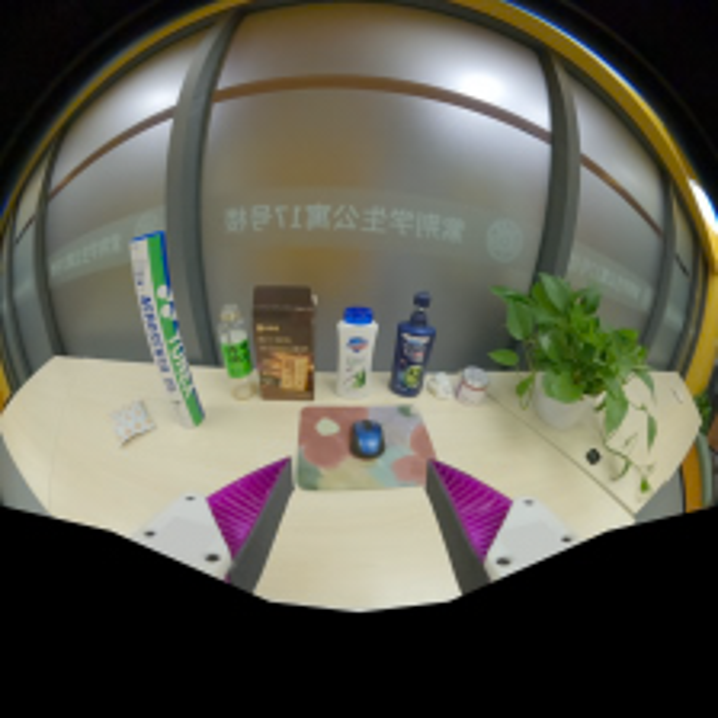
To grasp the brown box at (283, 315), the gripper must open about 4.5 in.
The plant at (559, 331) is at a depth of 18.7 in.
